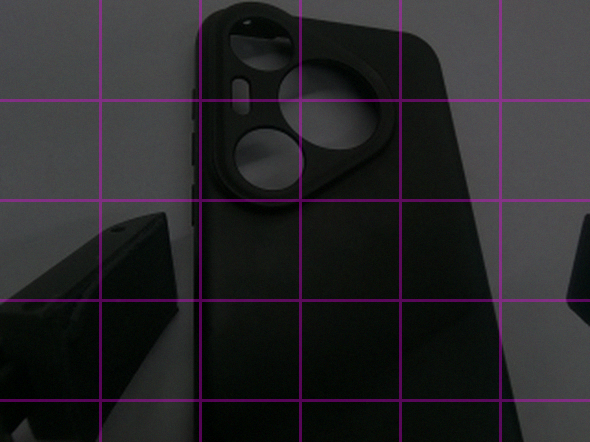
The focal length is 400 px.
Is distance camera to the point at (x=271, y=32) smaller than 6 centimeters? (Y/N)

N.

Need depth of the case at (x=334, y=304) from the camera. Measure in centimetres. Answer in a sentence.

Its depth is about 9.7 centimeters.

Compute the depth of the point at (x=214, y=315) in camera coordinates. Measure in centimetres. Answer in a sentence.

That's 9.2 centimeters.

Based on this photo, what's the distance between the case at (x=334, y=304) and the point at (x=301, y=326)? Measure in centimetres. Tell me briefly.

Somewhere around 1.0 centimeters.

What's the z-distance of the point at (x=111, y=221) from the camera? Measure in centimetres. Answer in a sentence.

The point at (x=111, y=221) sits about 10.2 centimeters away.

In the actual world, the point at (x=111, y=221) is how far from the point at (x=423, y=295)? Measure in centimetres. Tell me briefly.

Just about 8.1 centimeters.

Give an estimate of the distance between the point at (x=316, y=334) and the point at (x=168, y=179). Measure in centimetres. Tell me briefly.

About 5.5 centimeters, straight-line.

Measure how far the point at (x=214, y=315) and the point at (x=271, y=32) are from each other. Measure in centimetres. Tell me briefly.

Around 8.4 centimeters, point to point.

